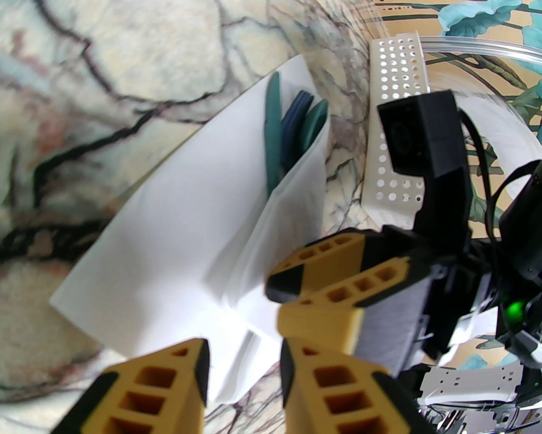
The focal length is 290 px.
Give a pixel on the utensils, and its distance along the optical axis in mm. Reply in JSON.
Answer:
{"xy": [275, 126], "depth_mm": 155}

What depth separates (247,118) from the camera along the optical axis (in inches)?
5.51

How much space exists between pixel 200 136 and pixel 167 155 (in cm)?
1.9

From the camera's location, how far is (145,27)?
0.09 m

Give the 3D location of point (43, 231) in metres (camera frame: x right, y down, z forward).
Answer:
(-0.063, 0.007, 0.071)

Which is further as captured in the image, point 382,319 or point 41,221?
point 382,319

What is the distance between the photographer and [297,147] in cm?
16.8

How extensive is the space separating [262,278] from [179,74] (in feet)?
0.36

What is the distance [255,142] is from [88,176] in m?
0.09

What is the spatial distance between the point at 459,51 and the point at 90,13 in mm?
847

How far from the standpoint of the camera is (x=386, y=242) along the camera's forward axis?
15.4cm

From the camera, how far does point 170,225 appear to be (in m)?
0.11

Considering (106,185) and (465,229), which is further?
(465,229)

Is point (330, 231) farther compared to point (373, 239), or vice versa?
point (330, 231)

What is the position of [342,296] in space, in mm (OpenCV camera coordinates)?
(41, 38, 111)

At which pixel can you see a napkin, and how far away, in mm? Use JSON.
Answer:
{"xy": [169, 237], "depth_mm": 109}

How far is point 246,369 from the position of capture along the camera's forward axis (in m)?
0.16

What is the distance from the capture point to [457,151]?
0.355ft

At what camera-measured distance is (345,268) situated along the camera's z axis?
0.15 meters
